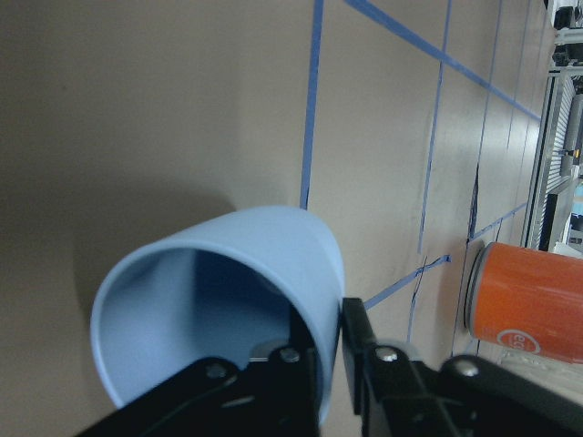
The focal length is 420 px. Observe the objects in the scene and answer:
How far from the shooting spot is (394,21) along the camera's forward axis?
35.5 centimetres

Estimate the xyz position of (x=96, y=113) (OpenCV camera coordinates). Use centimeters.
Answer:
(-7.3, -3.9, 15.5)

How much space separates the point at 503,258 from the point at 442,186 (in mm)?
286

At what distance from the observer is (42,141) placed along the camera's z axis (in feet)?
0.47

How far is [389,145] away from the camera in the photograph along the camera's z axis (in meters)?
0.38

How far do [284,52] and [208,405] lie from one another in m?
0.20

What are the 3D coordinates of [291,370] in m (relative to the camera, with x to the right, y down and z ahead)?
(0.000, 0.039, 0.108)

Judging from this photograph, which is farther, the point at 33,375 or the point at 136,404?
the point at 33,375

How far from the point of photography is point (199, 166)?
0.20 m

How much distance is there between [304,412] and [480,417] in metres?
0.04

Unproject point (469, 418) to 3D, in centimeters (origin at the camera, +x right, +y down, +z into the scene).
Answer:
(4.3, 4.8, 10.2)

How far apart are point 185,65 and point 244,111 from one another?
4.3cm

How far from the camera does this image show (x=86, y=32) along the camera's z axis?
0.15 meters

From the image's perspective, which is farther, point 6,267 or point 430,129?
point 430,129

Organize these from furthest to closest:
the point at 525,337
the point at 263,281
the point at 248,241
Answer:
the point at 525,337, the point at 263,281, the point at 248,241

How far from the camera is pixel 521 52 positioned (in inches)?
33.75

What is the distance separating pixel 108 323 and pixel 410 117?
342 mm

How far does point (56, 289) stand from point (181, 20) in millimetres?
120

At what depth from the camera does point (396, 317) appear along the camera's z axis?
45.0 centimetres

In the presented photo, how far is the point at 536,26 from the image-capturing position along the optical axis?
3.221 feet

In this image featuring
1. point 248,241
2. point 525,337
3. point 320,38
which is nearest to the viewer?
point 248,241

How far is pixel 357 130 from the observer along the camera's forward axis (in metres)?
0.32
